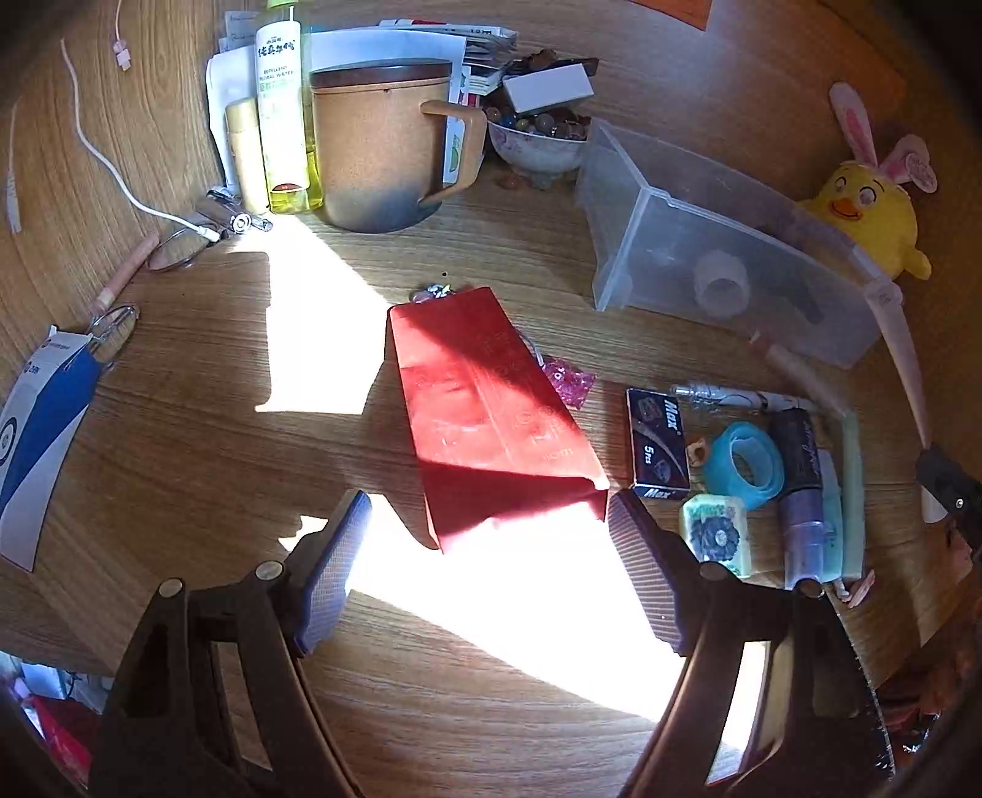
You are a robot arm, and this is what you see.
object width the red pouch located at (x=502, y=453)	5 centimeters
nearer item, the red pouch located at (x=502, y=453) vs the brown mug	The red pouch
